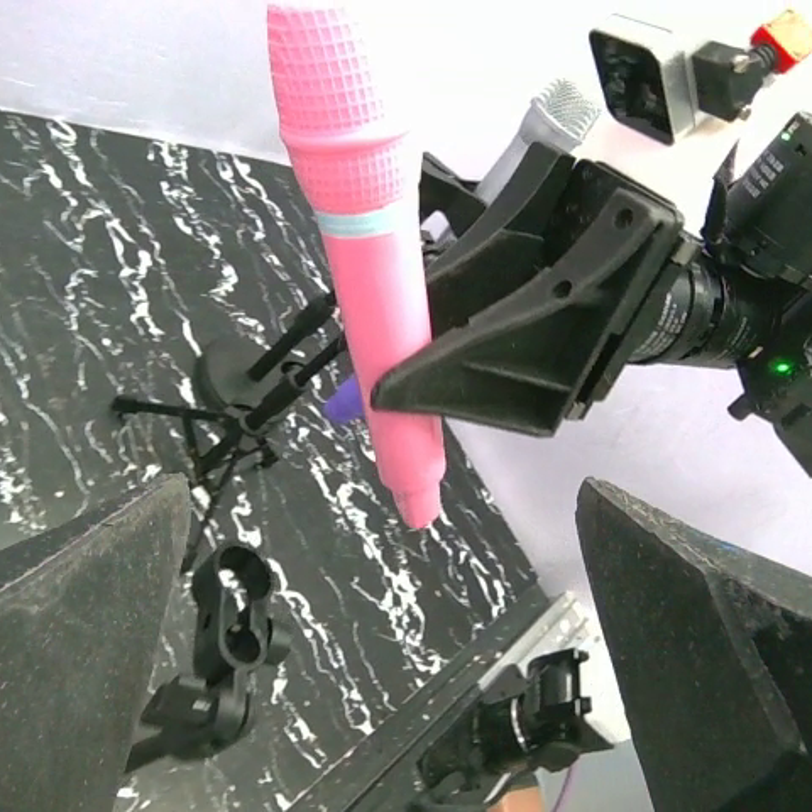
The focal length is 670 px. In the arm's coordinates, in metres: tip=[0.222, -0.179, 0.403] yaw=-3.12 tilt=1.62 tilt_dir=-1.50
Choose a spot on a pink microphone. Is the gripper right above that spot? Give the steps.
Pink microphone: pixel (356, 159)
Where the gripper would land: left of the image
Offset right in the image: about -0.028 m, ignoring height (the point only appears right of the landing spot because of the viewpoint)
Offset up in the image: about 0.096 m
Image right, in the arm's axes = (cos(yaw), sin(yaw)) = (cos(-3.12), sin(-3.12)) = (-1.000, -0.022)
Image up, in the arm's axes = (-sin(yaw), cos(yaw)) = (0.022, -1.000)
Move = offset right * image right + offset up * image up = -0.028 * (-1.000, -0.022) + 0.096 * (0.022, -1.000) = (0.030, -0.095) m
New position = tip + move = (0.222, -0.179) + (0.030, -0.095) = (0.252, -0.274) m
Distance to move = sqrt(0.030^2 + (-0.095)^2) = 0.100 m
Lined up (within 0.02 m)? 0.100 >= 0.02, so no
